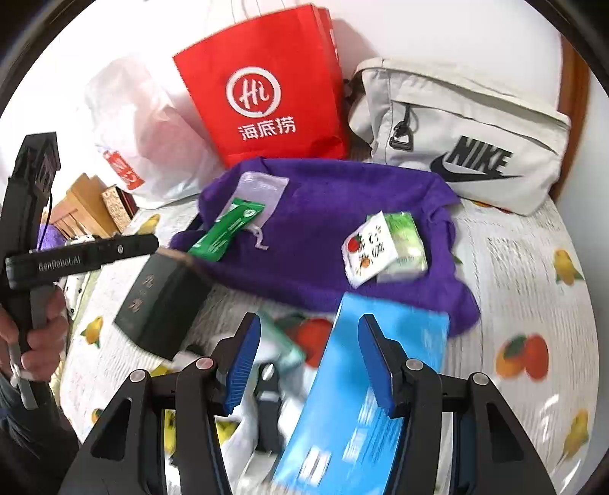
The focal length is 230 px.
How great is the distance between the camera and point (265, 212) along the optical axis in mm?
328

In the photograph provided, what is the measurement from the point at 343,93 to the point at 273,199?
217 millimetres

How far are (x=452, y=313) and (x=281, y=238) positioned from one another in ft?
0.709

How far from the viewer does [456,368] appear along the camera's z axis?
0.561 feet

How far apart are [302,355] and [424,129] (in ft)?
0.978

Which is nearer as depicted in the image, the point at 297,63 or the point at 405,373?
the point at 405,373

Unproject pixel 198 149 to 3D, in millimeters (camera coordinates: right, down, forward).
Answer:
(-207, -205, 369)

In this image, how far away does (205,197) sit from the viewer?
1.099 feet

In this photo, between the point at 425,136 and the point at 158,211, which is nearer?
the point at 425,136

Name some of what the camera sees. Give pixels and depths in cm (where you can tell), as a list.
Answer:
- red paper bag (267,99): 28.1 cm
- wooden box (91,209)
- grey Nike bag (468,133): 21.0 cm
- purple cloth (327,217): 30.4 cm
- dark green box (160,305): 20.9 cm
- green sachet (225,232): 29.8 cm

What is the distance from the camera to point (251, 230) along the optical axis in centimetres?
31.3

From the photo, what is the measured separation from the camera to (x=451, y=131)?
0.219 meters

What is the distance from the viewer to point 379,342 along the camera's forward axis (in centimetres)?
9.2

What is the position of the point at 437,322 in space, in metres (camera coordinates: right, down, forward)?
(0.094, 0.047, 0.150)

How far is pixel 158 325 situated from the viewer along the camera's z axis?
20.5cm

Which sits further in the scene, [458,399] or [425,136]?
[425,136]

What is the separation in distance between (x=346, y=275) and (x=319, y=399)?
139 mm

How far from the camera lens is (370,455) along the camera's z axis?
0.347ft
